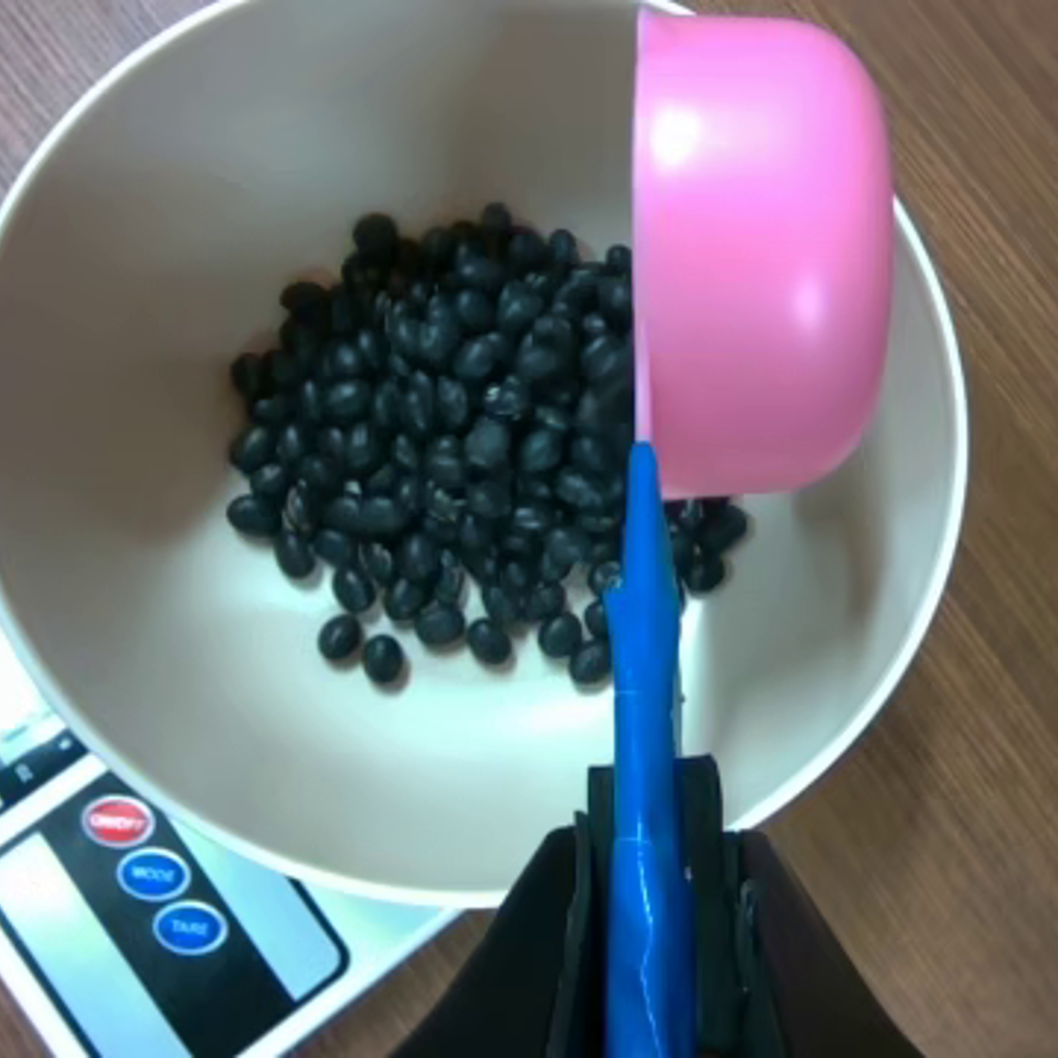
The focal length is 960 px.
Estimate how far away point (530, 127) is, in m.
0.21
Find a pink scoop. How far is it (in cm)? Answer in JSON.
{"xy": [762, 130], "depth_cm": 12.2}
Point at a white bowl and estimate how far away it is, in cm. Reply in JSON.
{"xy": [304, 113], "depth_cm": 18.8}
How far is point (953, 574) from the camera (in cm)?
28.0
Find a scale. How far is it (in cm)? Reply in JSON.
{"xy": [166, 950], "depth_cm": 20.7}
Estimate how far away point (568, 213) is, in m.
0.23
